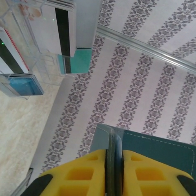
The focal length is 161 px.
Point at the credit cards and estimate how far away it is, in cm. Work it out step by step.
Pixel: (64, 28)
Edges: (30, 28), (75, 28)
Apparent span = 75 - 30 = 45 px
Physical span ~ 5.2 cm
Depth = focal length * physical span / apparent span = 161 * 5.2 / 45 = 18.6 cm
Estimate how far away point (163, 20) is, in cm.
57.2
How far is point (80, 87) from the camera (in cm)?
77.5
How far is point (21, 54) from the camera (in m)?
0.185
